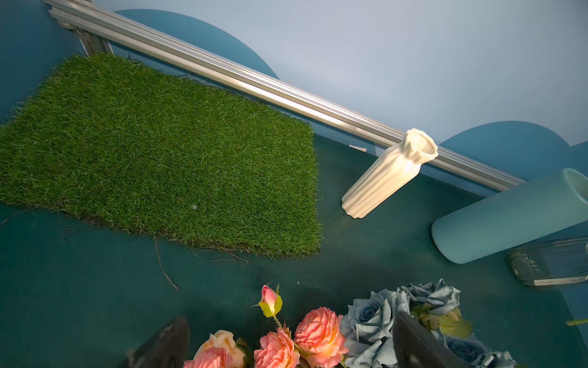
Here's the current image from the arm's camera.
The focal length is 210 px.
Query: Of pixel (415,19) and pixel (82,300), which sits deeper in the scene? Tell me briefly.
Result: Probably pixel (415,19).
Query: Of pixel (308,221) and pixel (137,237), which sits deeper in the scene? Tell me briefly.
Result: Probably pixel (308,221).
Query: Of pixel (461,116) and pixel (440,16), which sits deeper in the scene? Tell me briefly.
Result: Probably pixel (461,116).
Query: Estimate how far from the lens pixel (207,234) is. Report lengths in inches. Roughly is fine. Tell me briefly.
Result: Around 12 inches.
